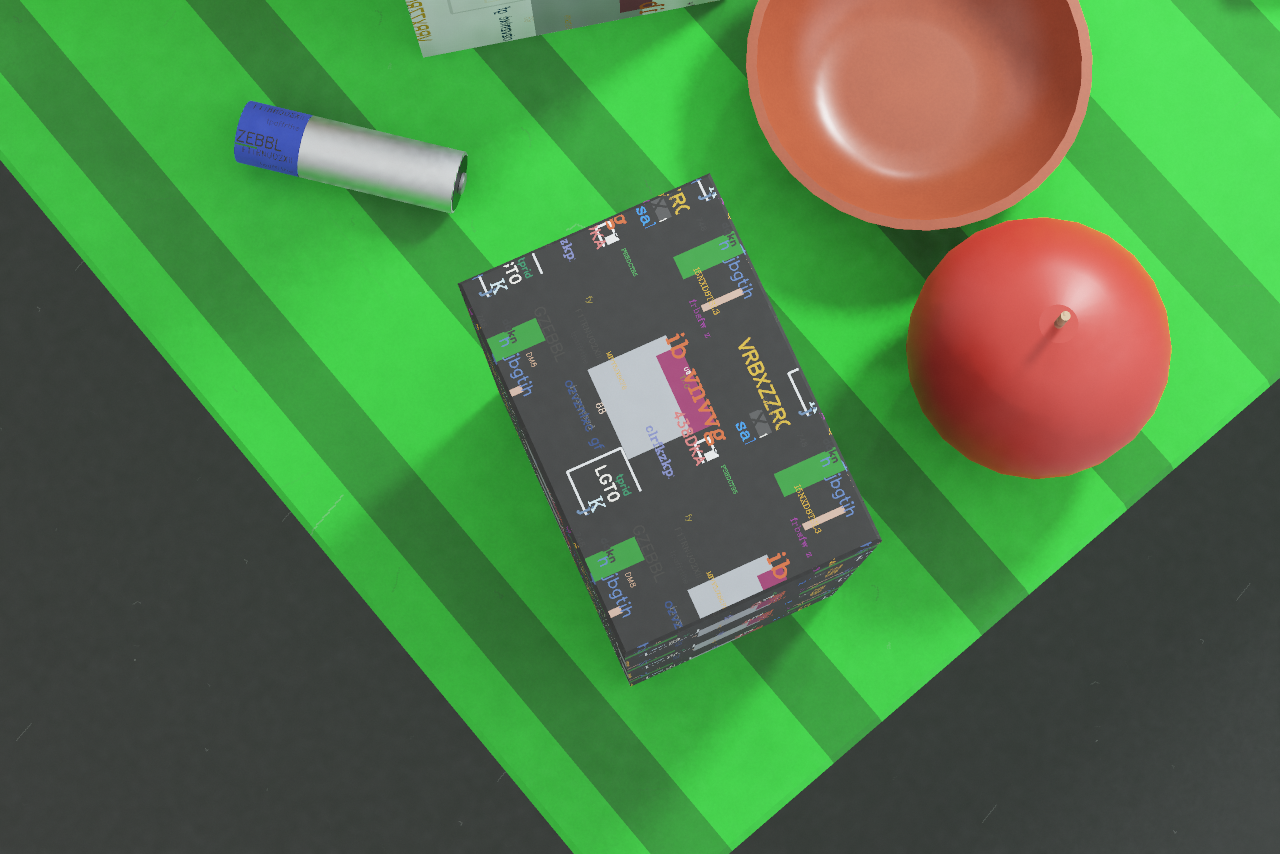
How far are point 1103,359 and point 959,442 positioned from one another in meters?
0.047

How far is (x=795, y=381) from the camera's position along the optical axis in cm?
51.8

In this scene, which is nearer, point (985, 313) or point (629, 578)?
point (629, 578)

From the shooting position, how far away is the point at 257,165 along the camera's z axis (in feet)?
2.182

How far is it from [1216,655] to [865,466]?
0.666m

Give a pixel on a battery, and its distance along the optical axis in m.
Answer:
[350, 156], 0.657 m

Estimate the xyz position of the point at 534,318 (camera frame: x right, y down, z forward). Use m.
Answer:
(-0.024, -0.025, 0.521)

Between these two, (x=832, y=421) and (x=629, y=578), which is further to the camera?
(x=832, y=421)

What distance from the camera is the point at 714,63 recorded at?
26.75 inches

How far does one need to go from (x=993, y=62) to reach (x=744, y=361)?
0.198m

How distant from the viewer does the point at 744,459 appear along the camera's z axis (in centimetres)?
51.5

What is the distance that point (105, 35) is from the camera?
2.237 ft

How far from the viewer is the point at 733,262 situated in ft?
1.714

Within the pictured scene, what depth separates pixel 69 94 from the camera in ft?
2.227

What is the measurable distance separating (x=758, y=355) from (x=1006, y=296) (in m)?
0.110

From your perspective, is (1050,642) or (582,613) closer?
(582,613)

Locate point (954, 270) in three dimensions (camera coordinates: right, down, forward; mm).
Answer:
(84, -42, 617)

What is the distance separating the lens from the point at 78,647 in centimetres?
127.0

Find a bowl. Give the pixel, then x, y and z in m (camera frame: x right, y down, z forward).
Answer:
(920, 101), at (0.082, -0.095, 0.673)
